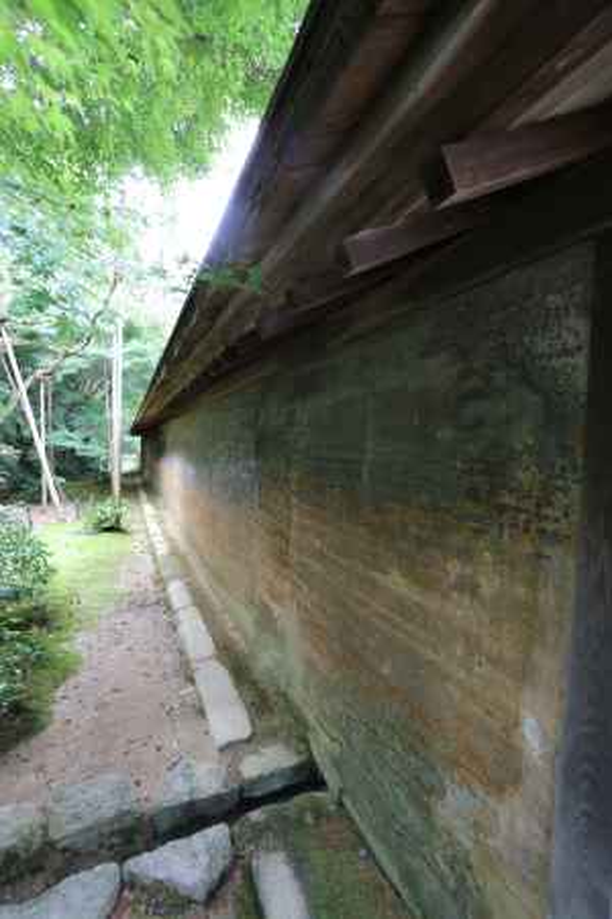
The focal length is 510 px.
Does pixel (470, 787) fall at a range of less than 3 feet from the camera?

no

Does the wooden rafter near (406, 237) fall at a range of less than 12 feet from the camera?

yes

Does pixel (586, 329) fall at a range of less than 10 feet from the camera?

yes

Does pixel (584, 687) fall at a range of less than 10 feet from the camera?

yes

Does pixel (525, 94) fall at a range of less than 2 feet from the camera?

no

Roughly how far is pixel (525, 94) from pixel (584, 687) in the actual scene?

5 feet

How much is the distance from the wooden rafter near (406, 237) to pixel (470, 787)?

6 feet

